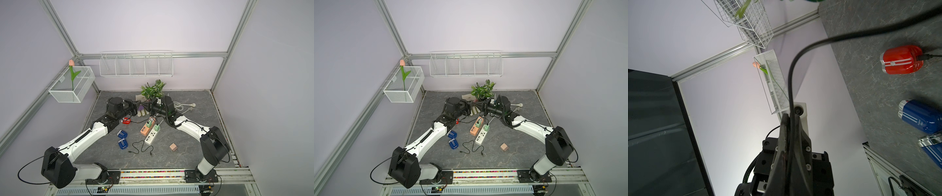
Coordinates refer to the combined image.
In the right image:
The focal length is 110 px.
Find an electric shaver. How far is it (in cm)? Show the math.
Position in the image: (901, 59)
Edges: (900, 46), (905, 73)
Apparent size = √((905 − 900)² + (73 − 46)²) = 27 px
Real size ≈ 5.5 cm
Distance = focal length × real size / apparent size = 110 × 5.5 / 27 = 22.4 cm
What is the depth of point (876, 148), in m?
0.492
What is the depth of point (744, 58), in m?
0.675
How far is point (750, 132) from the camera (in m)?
0.669
